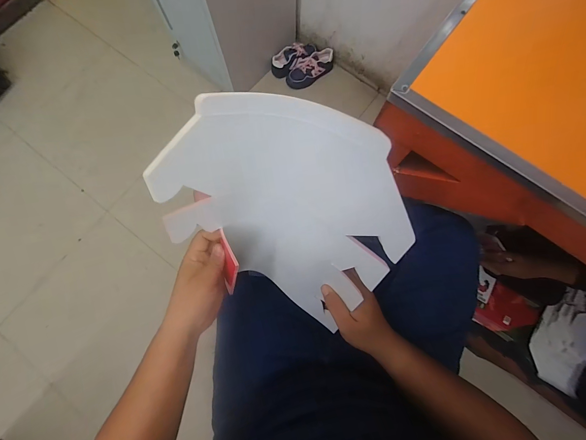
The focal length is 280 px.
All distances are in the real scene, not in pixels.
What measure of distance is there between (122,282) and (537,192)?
1.35 metres

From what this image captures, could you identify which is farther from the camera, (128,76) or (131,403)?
(128,76)

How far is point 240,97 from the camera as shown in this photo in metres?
0.23

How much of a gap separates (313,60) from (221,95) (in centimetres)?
121.0

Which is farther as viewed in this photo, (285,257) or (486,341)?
(486,341)

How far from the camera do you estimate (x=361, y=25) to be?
3.645 ft

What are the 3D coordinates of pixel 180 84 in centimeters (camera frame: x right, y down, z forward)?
(-51.8, -62.5, 127.4)

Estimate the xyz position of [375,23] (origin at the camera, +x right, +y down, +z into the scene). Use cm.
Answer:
(31.8, -75.4, 106.6)

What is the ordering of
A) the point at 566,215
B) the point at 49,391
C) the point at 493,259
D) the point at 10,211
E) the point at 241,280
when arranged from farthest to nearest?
the point at 10,211 > the point at 49,391 > the point at 493,259 > the point at 241,280 > the point at 566,215

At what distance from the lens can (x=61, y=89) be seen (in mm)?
1336

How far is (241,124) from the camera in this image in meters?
0.25

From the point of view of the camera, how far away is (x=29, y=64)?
1381mm

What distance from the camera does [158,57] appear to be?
4.318 feet

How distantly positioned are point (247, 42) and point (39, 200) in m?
1.17

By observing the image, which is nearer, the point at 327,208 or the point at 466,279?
the point at 327,208

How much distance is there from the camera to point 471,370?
1.14 meters

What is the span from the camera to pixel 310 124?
0.25 meters

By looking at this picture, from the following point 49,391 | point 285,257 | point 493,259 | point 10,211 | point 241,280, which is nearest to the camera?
point 285,257

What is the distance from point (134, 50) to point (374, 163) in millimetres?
1615

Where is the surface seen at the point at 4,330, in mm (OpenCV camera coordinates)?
(-1174, 450, 1127)

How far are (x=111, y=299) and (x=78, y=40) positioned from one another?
4.348 feet

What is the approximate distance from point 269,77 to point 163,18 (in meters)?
0.48

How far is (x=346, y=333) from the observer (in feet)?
1.23
